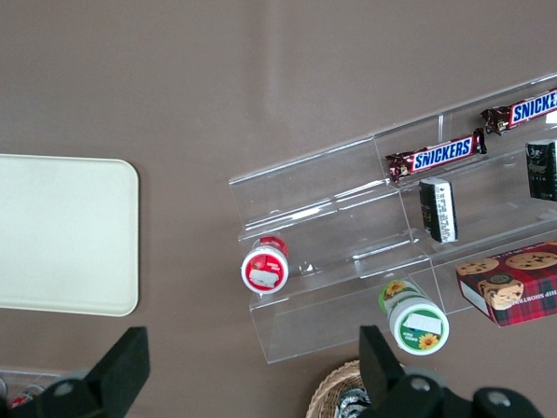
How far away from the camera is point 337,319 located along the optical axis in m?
0.512

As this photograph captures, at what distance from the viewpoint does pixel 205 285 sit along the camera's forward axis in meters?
0.611

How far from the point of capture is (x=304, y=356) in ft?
2.012

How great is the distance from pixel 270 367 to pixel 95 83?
0.536 metres

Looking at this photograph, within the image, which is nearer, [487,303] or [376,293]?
[487,303]

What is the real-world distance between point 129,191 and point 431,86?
495 millimetres

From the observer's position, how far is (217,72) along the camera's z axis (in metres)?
0.563

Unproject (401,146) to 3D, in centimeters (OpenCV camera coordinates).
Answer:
(18.7, -9.6, 56.0)

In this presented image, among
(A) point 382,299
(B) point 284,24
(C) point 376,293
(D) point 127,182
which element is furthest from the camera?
(D) point 127,182

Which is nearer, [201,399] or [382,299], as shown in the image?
[382,299]

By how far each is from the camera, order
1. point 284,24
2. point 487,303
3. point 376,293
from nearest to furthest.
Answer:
point 487,303, point 376,293, point 284,24

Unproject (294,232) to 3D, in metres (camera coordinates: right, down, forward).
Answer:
(0.025, 0.037, 0.587)

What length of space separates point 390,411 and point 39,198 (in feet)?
2.203

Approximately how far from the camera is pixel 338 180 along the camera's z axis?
1.885 feet

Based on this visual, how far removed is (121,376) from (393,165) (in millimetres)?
443

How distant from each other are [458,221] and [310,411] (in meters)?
0.370

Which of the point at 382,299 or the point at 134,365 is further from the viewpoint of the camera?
the point at 382,299

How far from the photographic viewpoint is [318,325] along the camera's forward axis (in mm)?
507

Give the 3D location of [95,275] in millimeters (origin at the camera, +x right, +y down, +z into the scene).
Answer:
(-303, 111, 622)

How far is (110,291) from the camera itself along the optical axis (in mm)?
623

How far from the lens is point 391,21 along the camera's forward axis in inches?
21.24

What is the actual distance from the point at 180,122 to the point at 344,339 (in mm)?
402

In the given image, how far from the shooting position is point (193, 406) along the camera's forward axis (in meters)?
0.644
